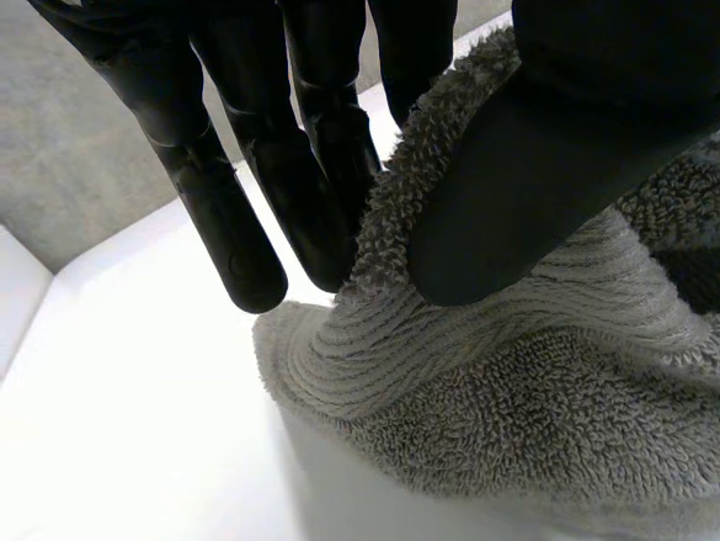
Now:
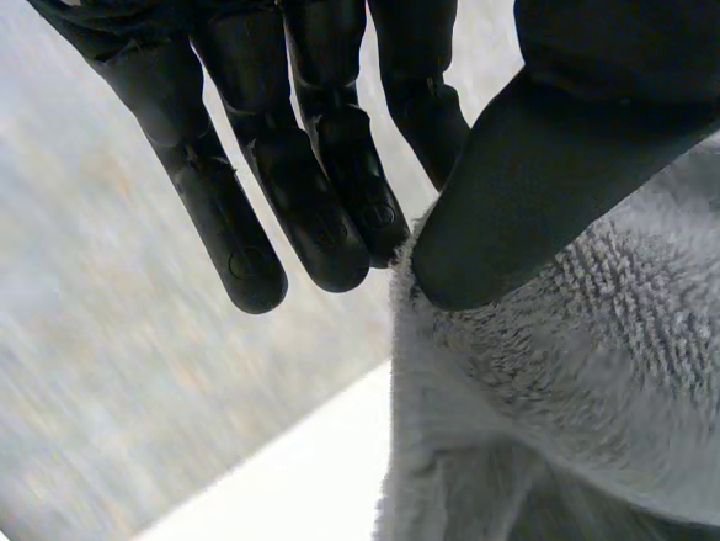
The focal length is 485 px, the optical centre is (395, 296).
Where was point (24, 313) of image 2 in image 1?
out of view
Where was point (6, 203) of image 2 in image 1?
out of view
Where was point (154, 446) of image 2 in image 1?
[115, 155]
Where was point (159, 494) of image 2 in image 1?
[124, 201]
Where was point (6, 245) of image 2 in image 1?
out of view
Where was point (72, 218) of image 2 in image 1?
out of view
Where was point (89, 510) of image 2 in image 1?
[61, 206]
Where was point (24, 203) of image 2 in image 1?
out of view
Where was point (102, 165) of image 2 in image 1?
out of view
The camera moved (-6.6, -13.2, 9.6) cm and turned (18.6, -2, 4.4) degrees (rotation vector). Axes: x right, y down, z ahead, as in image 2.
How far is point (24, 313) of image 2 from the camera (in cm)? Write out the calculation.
In image 1: out of view, so can't triangulate
Estimated depth ≈ 54.0 cm
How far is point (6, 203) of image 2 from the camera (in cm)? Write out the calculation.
In image 1: out of view, so can't triangulate
Estimated depth ≈ 52.3 cm
